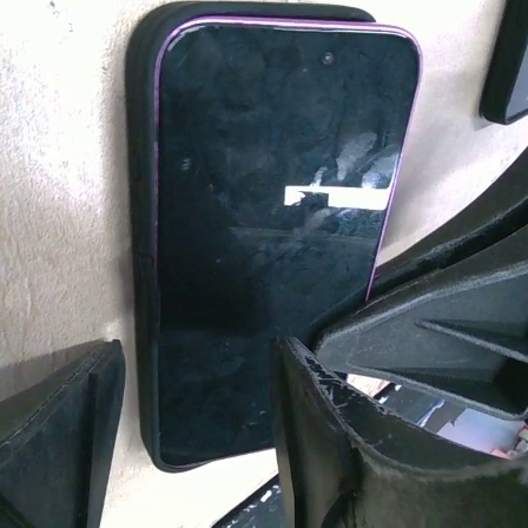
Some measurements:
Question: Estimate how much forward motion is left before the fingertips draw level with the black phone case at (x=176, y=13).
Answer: 3.3 cm

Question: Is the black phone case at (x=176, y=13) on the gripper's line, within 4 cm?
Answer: nope

